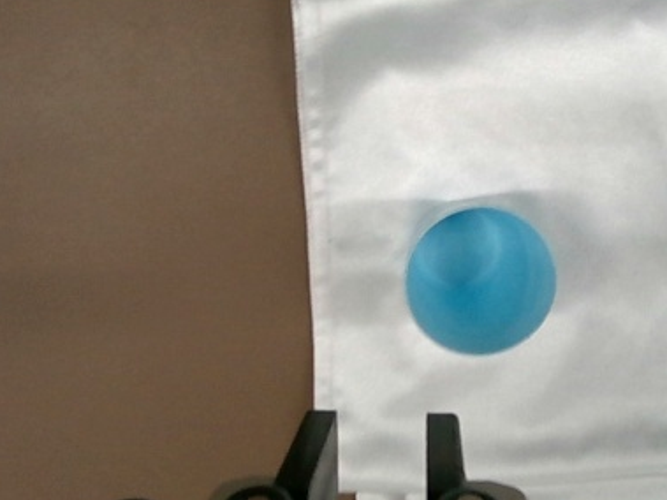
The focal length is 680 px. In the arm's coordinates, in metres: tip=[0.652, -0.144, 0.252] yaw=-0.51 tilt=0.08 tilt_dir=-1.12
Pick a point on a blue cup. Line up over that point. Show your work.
Blue cup: pixel (483, 282)
Where the gripper would land: (379, 263)
Offset right in the picture ≈ 0.062 m
Offset up in the picture ≈ -0.013 m
Picture right, in the arm's axes = (cos(yaw), sin(yaw)) = (cos(-0.51), sin(-0.51)) = (0.873, -0.488)
Picture up, in the arm's axes = (-sin(yaw), cos(yaw)) = (0.488, 0.873)
Move = offset right · picture right + offset up · picture up = 0.062 · (0.873, -0.488) + (-0.013) · (0.488, 0.873) = (0.048, -0.042) m
Target = tip + move = (0.652, -0.144) + (0.048, -0.042) = (0.700, -0.186) m
Length of the move = √(0.048² + (-0.042)²) = 0.064 m
Already lined up (within 0.02 m)? 0.064 ≥ 0.02, so no
